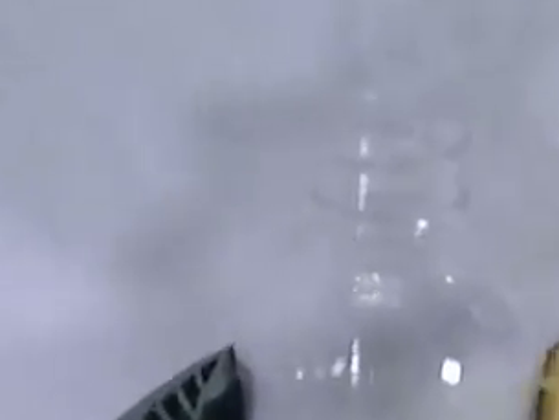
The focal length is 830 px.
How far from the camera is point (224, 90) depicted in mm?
129

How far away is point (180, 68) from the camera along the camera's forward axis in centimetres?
12.8

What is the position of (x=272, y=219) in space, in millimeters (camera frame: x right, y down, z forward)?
(-1, 2, 136)

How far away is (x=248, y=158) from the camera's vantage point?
0.435ft

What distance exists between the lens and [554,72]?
0.128m

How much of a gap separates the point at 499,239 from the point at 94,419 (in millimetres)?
78

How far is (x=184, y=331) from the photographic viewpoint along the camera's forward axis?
143 mm

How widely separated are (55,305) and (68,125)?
0.031 metres

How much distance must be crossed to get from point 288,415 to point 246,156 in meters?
0.045

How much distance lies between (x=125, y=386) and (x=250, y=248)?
0.034m

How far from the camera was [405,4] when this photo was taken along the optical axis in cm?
12.4

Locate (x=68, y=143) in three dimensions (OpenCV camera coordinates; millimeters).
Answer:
(-33, -10, 132)

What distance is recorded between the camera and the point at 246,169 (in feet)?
0.437

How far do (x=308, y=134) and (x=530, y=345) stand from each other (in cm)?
5.1

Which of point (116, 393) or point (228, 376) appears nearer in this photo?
point (228, 376)

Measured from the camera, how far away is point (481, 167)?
133 mm

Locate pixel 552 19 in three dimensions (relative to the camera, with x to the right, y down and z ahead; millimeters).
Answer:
(41, -29, 125)

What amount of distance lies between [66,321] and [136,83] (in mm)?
43

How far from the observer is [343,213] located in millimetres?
132
